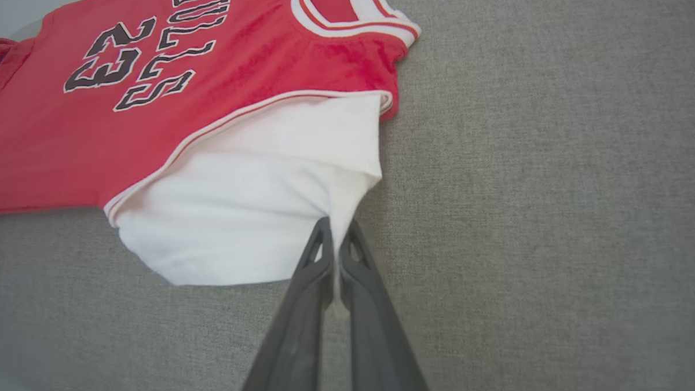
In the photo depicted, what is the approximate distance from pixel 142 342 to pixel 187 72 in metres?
0.175

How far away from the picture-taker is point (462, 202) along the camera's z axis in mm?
132

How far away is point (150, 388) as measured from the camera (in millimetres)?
150

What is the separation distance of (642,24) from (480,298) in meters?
0.173

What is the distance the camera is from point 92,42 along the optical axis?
26.3cm

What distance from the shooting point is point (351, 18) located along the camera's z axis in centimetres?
18.5

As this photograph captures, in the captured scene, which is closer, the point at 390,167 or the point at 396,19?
the point at 390,167

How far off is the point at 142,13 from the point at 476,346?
378 millimetres

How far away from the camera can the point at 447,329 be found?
0.122 metres

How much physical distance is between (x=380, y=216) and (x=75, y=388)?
0.211 meters

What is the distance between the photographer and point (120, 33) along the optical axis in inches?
9.95

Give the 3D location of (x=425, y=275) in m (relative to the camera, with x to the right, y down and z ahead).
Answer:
(0.035, 0.036, 0.128)

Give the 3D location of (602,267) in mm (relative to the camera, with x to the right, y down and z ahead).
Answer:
(104, 29, 114)

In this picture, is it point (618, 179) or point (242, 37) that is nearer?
point (618, 179)

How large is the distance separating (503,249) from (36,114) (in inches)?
14.39

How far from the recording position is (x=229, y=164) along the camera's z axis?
0.493 ft

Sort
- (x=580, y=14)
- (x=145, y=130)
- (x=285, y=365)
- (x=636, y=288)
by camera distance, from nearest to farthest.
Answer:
(x=285, y=365) < (x=636, y=288) < (x=580, y=14) < (x=145, y=130)

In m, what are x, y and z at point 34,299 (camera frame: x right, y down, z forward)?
(-0.209, 0.069, 0.179)

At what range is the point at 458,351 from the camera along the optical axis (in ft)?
0.393

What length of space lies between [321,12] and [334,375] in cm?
21.7

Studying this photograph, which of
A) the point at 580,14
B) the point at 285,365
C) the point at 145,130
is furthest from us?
the point at 145,130

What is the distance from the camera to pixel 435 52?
0.163 metres

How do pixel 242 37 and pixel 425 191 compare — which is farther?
pixel 242 37
